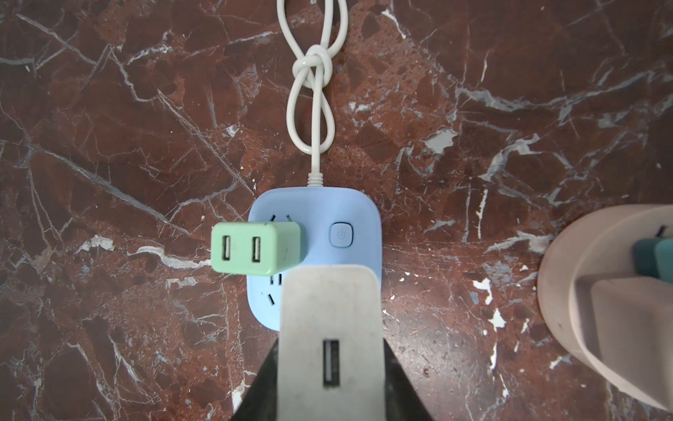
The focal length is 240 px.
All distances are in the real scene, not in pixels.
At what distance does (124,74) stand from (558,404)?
447 millimetres

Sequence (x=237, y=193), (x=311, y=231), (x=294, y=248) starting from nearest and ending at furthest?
(x=294, y=248)
(x=311, y=231)
(x=237, y=193)

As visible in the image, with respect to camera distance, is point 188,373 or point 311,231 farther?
point 188,373

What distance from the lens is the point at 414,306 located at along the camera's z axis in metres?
0.18

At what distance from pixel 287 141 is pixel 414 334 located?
174 millimetres

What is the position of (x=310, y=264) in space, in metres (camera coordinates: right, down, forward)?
(-0.012, 0.033, 0.164)

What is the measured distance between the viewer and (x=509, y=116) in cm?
16.2

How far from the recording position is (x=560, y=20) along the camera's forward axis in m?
0.15

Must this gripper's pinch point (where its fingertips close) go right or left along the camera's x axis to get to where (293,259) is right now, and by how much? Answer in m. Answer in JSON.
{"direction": "left", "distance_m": 0.019}

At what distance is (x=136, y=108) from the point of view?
0.24 metres

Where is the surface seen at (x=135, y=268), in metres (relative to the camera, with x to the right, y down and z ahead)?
(-0.195, 0.053, 0.240)

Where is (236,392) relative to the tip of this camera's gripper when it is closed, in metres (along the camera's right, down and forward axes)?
(-0.081, 0.101, 0.119)

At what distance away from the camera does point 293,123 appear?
0.19 meters

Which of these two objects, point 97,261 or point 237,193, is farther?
point 97,261

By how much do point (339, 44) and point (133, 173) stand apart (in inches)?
9.00

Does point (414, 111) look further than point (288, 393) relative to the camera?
Yes

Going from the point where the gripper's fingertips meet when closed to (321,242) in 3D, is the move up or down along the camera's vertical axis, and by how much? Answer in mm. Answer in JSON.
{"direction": "up", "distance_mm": 31}

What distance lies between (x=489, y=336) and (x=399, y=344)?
62 mm

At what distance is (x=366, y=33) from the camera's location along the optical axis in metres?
0.18

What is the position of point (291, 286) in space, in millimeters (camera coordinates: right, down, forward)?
(-11, 22, 74)

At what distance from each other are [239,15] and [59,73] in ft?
0.74

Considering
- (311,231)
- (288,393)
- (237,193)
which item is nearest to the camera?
(288,393)

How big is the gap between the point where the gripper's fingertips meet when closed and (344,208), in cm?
8.4

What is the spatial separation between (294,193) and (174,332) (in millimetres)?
185

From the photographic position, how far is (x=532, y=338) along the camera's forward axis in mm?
160

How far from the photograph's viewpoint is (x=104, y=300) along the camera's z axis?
0.25m

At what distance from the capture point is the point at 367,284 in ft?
0.24
